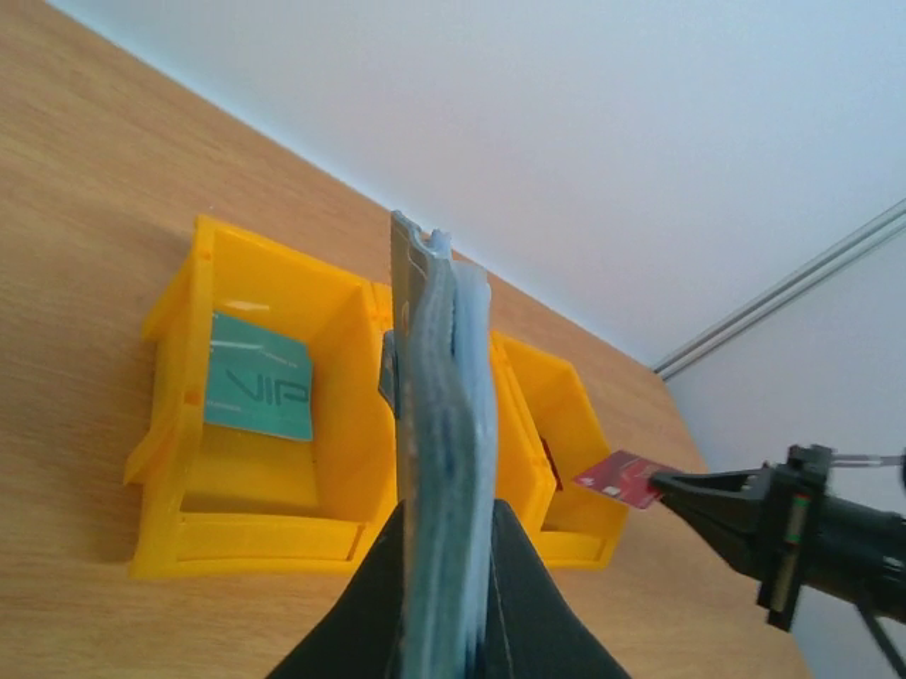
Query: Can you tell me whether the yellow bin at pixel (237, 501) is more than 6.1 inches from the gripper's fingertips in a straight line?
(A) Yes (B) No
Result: (A) Yes
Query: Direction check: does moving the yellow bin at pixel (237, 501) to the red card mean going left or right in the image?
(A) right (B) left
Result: (A) right
